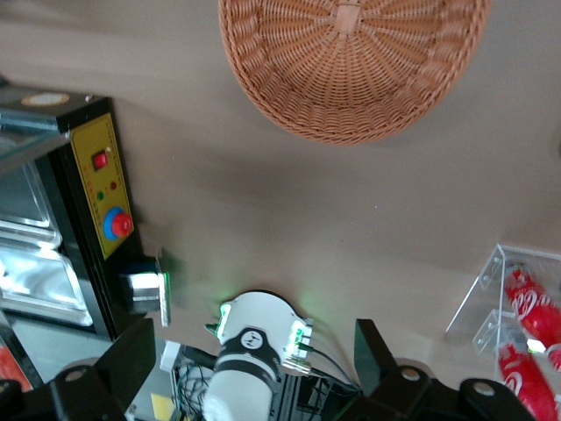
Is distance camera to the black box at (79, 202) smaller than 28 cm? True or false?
false

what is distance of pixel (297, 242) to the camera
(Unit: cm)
62.6 cm

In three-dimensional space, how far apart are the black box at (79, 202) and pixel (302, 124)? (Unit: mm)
351 mm

